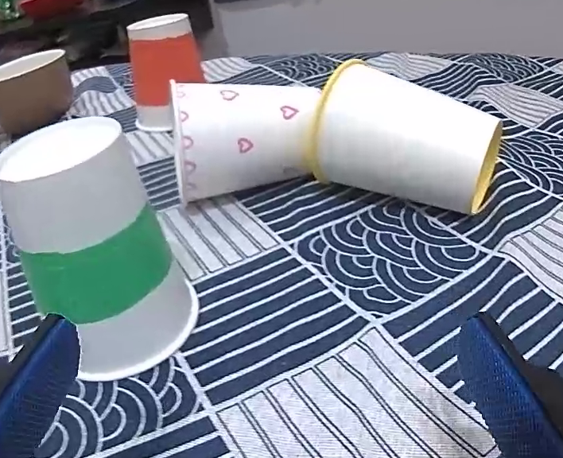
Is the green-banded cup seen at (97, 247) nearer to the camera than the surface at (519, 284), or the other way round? The green-banded cup seen at (97, 247).
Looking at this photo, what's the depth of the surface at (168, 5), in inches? About 37.7 in.
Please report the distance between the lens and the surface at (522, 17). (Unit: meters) About 0.872 m.
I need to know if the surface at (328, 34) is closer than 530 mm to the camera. No.
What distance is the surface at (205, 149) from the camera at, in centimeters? About 26.1 cm.
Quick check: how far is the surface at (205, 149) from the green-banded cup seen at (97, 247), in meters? About 0.110 m.
